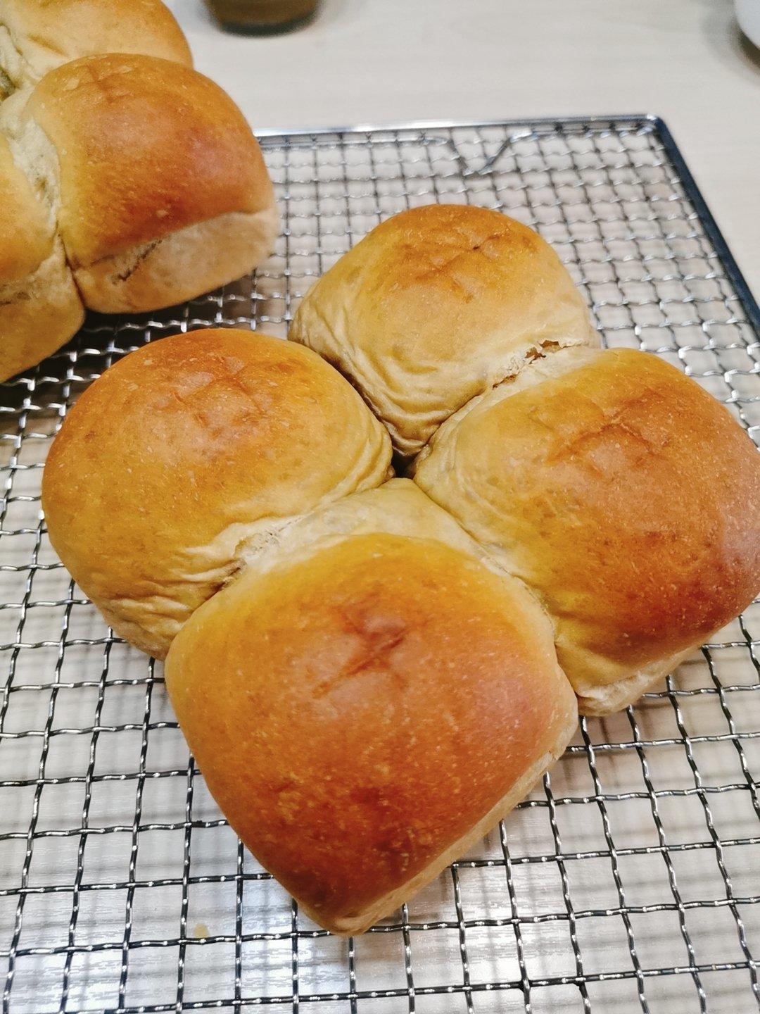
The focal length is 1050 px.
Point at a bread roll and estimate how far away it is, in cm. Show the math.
Location: (369, 704)
Opposite edges: (308, 914), (423, 497)
Apparent size = sqrt((423 - 308)^2 + (914 - 497)^2) = 433 px
Physical size ≈ 8.0 cm
Distance = focal length * physical size / apparent size = 1050 * 8.0 / 433 = 19.4 cm
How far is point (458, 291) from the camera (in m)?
0.234
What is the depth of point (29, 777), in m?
0.238
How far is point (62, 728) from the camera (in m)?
0.242
